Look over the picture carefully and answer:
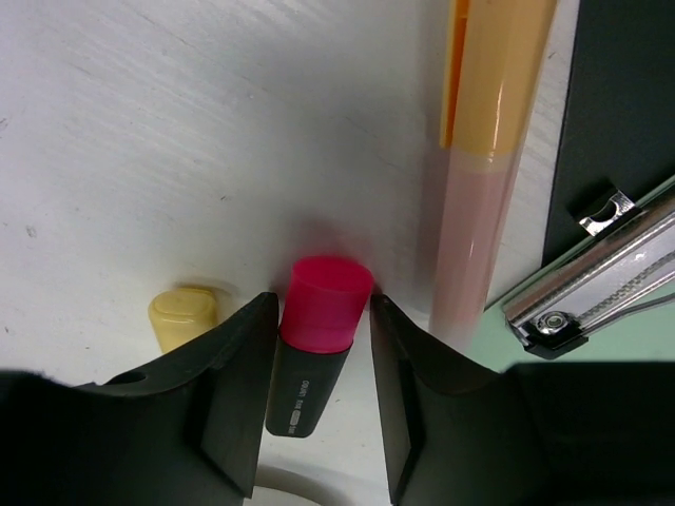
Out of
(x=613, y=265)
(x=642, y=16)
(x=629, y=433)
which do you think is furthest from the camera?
(x=613, y=265)

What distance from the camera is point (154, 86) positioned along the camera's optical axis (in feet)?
0.345

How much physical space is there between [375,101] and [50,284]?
0.447ft

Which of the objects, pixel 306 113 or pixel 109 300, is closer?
pixel 306 113

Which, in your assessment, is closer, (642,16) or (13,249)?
(642,16)

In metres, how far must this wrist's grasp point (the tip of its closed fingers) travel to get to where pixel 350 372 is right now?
0.043

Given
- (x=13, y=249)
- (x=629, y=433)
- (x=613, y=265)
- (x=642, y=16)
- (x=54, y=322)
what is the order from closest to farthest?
(x=629, y=433) → (x=642, y=16) → (x=613, y=265) → (x=13, y=249) → (x=54, y=322)

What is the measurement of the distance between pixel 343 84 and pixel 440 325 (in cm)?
7.9

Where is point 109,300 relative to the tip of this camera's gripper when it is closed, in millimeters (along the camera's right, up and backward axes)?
(-82, 0, -6)

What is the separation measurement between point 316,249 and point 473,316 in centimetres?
5.4

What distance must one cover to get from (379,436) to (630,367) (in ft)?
0.632

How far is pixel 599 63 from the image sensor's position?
9.6cm

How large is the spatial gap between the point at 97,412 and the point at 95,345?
15.3 centimetres

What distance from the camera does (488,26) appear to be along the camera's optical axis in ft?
0.257

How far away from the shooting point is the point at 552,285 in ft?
0.428

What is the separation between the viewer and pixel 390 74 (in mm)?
100

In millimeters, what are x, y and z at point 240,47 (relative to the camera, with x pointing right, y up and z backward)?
(-24, 51, -98)

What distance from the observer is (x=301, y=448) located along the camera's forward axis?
0.720 ft

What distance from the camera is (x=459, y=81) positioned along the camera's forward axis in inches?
3.47

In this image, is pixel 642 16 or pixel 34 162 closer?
pixel 642 16

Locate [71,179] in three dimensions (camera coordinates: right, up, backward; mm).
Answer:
(-82, 24, -124)

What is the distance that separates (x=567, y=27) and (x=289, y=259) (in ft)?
0.322

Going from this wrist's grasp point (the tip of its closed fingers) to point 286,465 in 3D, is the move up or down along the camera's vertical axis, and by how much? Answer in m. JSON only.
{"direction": "down", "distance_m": 0.101}

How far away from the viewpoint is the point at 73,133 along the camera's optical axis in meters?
0.114

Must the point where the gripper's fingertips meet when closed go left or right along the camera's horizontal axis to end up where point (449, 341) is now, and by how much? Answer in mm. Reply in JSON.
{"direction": "right", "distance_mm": 42}

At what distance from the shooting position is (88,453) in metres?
0.043

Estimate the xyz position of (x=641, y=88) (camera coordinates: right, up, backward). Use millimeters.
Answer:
(73, 41, -99)
